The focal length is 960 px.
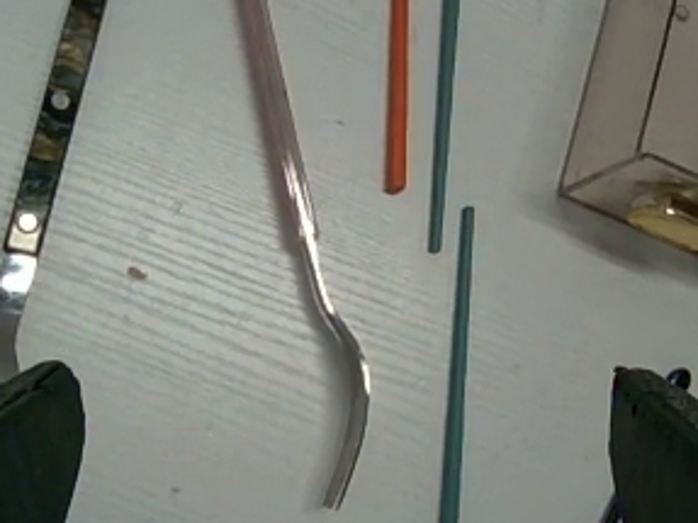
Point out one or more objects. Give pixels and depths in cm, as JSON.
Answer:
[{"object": "pale fork", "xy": [297, 212], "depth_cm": 37.2}, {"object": "dark-handled fork", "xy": [49, 152], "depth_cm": 34.2}]

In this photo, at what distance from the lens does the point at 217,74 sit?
373 mm

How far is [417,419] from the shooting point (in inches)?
14.79

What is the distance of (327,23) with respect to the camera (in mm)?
391

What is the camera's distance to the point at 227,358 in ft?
1.170

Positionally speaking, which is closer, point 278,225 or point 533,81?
point 278,225

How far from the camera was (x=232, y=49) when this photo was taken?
0.377 meters

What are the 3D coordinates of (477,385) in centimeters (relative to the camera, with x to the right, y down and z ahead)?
(5.2, 5.0, 38.6)

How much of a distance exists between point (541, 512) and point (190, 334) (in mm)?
159

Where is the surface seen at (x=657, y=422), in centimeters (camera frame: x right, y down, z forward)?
(4.0, 2.1, 12.1)

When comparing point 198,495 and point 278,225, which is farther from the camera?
point 278,225

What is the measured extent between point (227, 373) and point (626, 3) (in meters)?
0.251

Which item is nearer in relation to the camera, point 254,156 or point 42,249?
point 42,249

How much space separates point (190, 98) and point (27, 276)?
0.091m

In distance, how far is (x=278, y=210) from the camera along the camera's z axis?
0.372 metres

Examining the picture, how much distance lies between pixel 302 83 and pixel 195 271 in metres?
0.088

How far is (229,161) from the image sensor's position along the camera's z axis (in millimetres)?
369

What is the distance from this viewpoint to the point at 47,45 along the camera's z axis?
0.354 m
